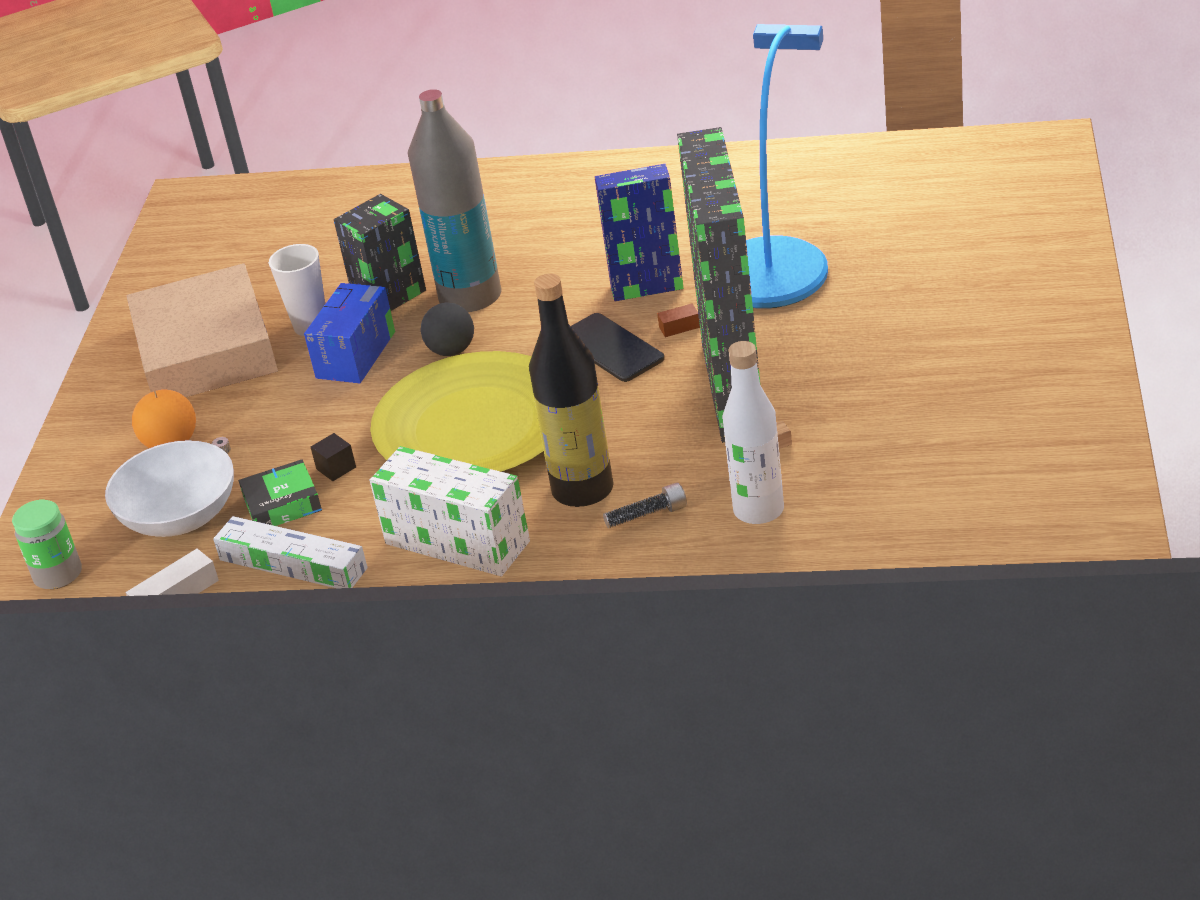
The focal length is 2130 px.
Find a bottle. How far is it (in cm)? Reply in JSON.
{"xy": [568, 404], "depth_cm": 245.0}
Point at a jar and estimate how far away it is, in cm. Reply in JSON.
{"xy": [46, 544], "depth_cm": 250.0}
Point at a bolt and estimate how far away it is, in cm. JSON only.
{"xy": [648, 506], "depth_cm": 249.8}
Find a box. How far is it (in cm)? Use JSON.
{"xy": [280, 494], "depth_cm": 259.2}
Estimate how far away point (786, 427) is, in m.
2.58
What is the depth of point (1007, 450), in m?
2.53
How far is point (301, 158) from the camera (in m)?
4.61
